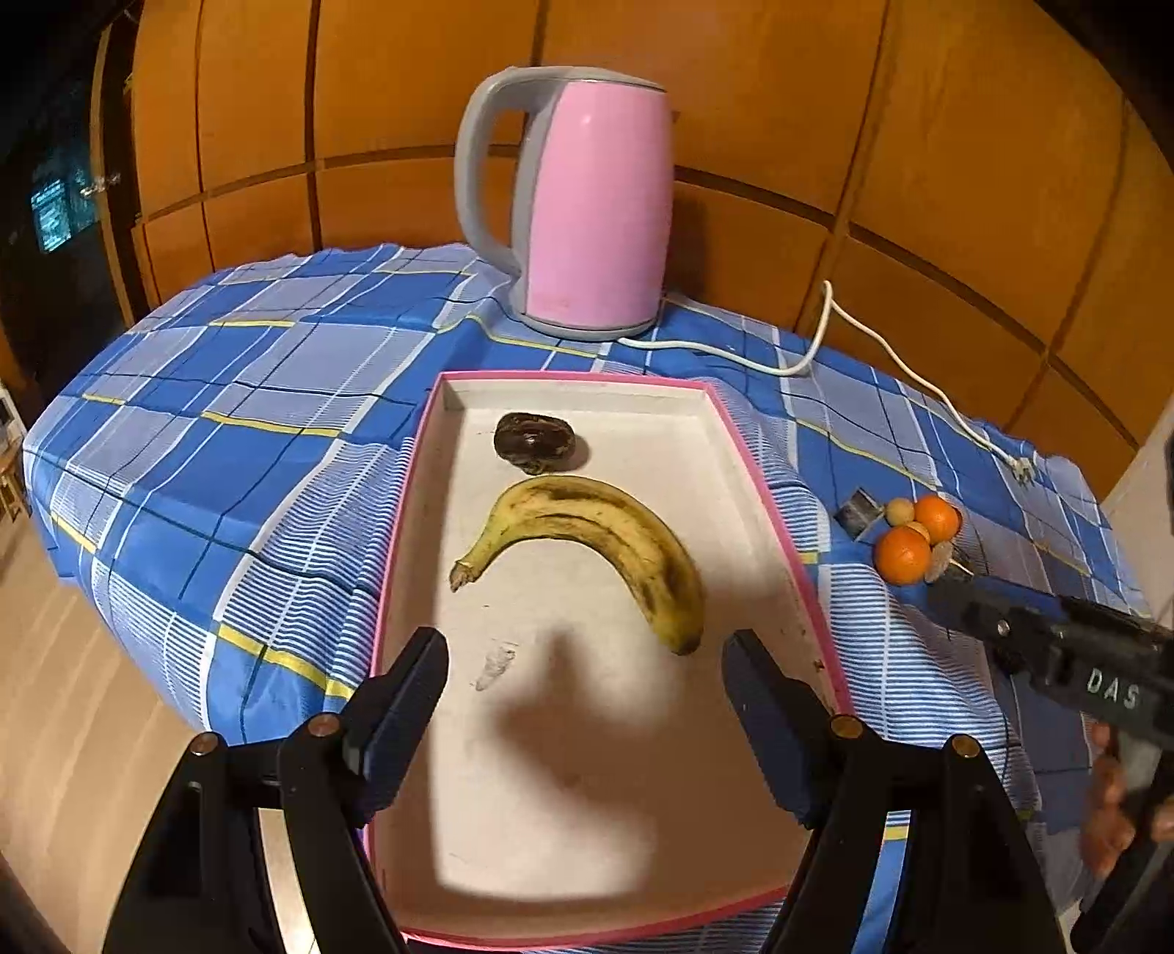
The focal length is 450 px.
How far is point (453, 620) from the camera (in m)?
0.194
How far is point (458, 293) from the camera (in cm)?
40.0
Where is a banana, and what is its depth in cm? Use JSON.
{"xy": [588, 511], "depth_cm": 21.5}
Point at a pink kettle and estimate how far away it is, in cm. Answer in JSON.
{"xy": [593, 187], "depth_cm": 27.8}
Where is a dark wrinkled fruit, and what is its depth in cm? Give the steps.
Pixel: (536, 442)
Edge pixels: (494, 438), (573, 451)
Span in pixels = √((573 - 494)² + (451 - 438)²) = 80 px
Actual span ≈ 4.4 cm
Distance = focal length · actual span / span in pixels = 450 · 4.4 / 80 = 24.8 cm
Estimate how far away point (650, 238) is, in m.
0.326
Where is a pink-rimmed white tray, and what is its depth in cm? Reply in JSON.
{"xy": [585, 793], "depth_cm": 15.0}
